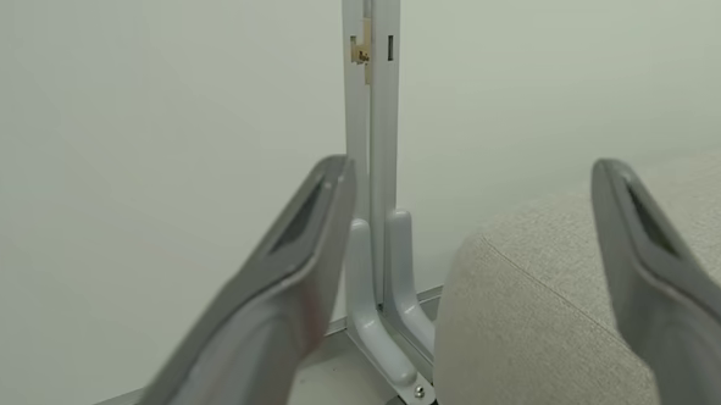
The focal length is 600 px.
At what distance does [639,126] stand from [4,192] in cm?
100.1

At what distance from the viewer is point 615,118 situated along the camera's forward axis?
1.044m

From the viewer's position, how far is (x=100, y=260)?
73.6 cm

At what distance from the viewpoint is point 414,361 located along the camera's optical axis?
85.2 centimetres

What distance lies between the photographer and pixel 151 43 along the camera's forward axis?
0.668 m

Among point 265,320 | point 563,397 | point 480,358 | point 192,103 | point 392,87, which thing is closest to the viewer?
point 265,320

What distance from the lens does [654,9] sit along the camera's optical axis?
987 millimetres

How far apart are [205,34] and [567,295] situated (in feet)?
1.572

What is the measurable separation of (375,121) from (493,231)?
0.865 feet

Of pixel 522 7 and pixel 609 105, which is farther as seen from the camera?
pixel 609 105

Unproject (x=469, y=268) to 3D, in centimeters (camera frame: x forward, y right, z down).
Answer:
(63.6, 11.7, 7.1)

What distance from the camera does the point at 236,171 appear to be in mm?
768

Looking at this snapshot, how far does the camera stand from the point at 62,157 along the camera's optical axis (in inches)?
26.63

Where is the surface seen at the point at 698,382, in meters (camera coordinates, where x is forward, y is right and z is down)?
(0.065, 0.038, 0.021)

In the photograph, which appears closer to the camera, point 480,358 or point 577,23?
point 480,358

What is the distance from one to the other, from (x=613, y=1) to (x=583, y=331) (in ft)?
2.208

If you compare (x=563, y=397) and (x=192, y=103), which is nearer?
(x=563, y=397)

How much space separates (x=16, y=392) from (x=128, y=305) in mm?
148

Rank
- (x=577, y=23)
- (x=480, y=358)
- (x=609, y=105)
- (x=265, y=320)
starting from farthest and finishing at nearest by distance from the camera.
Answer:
(x=609, y=105)
(x=577, y=23)
(x=480, y=358)
(x=265, y=320)

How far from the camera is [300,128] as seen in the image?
2.573ft

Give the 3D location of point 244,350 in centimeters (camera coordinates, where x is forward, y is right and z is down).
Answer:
(7.0, -1.2, 1.6)

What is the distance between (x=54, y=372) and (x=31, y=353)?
0.039m

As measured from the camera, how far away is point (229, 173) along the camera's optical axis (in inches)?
30.16
